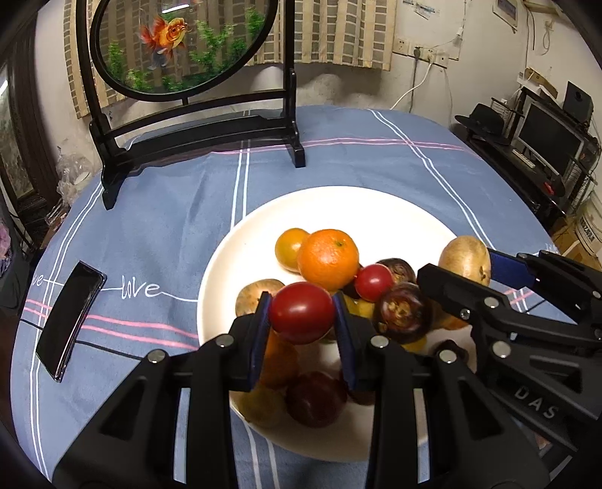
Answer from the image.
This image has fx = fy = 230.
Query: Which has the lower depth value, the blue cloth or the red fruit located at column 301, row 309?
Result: I'd say the red fruit.
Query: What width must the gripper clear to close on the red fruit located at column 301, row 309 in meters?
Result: Around 0.030 metres, I'd say.
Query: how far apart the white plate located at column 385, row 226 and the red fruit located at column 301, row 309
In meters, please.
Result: Looks like 0.174 metres.
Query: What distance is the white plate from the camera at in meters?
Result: That's 0.239 metres.
